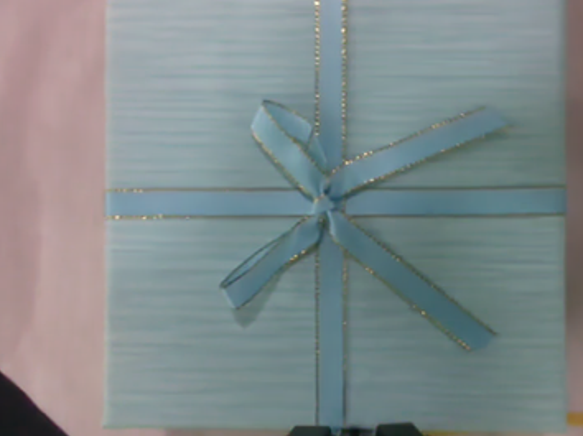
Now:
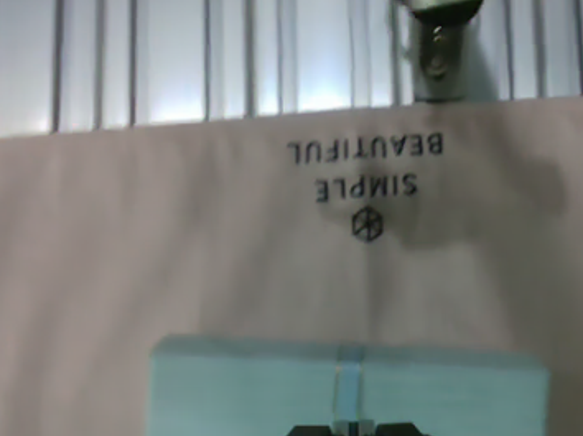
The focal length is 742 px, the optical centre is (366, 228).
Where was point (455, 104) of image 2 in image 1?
out of view
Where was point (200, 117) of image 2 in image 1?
out of view
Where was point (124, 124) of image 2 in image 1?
out of view
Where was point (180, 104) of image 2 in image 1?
out of view
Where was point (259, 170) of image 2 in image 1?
out of view
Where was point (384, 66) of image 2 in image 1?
out of view
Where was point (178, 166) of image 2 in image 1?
out of view
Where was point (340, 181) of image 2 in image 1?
out of view
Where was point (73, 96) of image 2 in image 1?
out of view
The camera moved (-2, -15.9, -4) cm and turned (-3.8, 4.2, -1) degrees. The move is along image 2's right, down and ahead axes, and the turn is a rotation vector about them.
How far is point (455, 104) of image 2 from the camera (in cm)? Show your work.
In image 1: out of view, so can't triangulate
Depth ≈ 40.2 cm
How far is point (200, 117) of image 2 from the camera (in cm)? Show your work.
In image 1: out of view, so can't triangulate
Depth ≈ 40.0 cm
